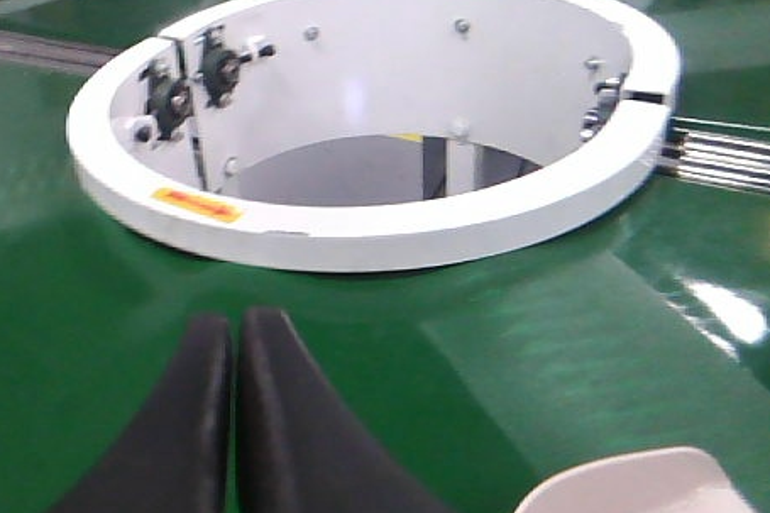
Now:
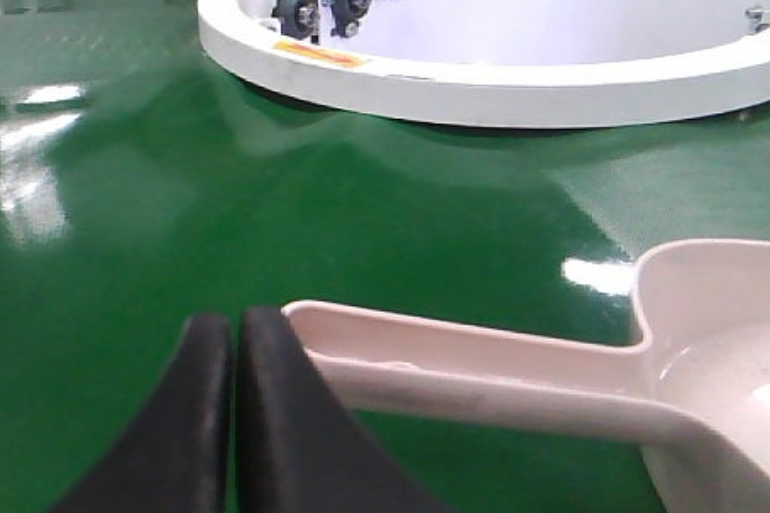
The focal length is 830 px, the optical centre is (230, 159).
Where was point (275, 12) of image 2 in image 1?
[148, 107]
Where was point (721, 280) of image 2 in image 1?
[582, 503]
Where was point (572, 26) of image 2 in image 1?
[431, 71]
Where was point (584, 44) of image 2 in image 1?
[444, 87]
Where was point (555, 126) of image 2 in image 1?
[425, 265]
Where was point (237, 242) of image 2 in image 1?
hidden
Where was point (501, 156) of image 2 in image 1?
[379, 309]
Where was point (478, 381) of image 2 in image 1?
out of view
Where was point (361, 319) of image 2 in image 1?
out of view
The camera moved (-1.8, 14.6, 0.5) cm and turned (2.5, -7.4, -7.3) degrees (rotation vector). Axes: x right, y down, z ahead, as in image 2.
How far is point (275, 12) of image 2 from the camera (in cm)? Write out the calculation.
In image 1: (148, 107)
Lens distortion: small
Without the rotation = (148, 107) rotated by (-2.5, 7.4, 7.3) degrees = (260, 140)
Parallax in y = 140 − 12 = 128 px
Pixels from centre = 140 − 159 = -19 px
Depth = (focal length × move down − pixels from centre × move ahead) / parallax = (830 × 14.6 − (-19) × 0.5) / 128 = (12118 − (-9.5)) / 128 = 12127.5 / 128 = 94.7 cm
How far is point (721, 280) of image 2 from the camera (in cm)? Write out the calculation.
In image 1: (582, 503)
Lens distortion: small
Without the rotation = (582, 503) rotated by (-2.5, 7.4, 7.3) degrees = (671, 623)
Parallax in y = 623 − 280 = 343 px
Pixels from centre = 623 − 159 = 464 px
Depth = (focal length × move down − pixels from centre × move ahead) / parallax = (830 × 14.6 − 464 × 0.5) / 343 = (12118 − 232) / 343 = 11886 / 343 = 34.7 cm
